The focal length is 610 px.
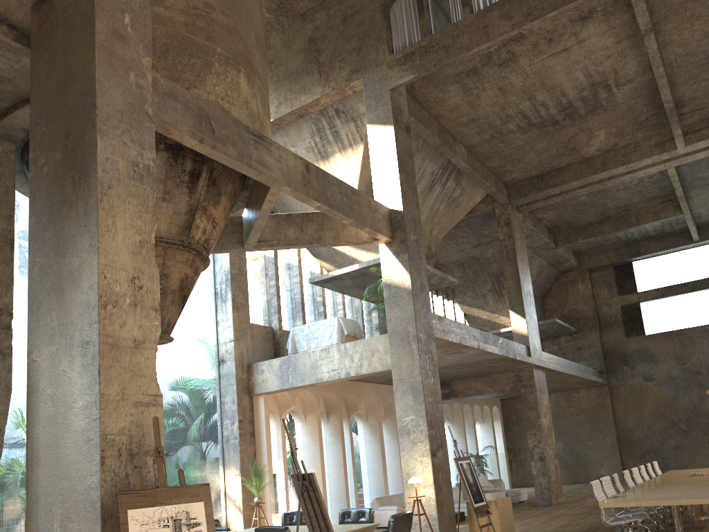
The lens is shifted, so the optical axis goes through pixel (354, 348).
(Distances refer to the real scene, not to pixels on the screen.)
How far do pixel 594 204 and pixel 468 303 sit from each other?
248 inches

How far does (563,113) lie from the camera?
14.6m

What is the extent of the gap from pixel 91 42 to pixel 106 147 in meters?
1.03

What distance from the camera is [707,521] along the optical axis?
11.0 m

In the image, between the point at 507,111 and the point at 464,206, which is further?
the point at 464,206

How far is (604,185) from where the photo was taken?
17554 mm

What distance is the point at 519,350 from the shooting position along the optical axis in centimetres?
1675

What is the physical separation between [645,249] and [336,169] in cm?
1594

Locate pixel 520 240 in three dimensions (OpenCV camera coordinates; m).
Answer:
(5.03, -3.26, 18.44)

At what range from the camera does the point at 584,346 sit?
83.2 ft

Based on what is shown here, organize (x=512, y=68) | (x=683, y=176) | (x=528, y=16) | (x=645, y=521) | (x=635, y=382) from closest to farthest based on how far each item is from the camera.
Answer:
1. (x=528, y=16)
2. (x=645, y=521)
3. (x=512, y=68)
4. (x=683, y=176)
5. (x=635, y=382)

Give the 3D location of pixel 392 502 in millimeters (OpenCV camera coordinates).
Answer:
(986, 3957, 15617)

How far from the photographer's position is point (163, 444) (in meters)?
5.29

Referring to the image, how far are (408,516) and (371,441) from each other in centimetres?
944

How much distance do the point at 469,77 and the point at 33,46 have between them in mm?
9215

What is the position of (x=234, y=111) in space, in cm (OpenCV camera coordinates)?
(-167, -328, 844)

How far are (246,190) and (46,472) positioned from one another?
6517 millimetres

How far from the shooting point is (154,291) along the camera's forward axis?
550cm

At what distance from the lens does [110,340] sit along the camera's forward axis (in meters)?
5.03

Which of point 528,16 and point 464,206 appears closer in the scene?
point 528,16

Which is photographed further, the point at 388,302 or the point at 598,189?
the point at 598,189

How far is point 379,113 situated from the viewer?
39.8 feet

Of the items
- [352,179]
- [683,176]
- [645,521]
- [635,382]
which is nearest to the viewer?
[645,521]
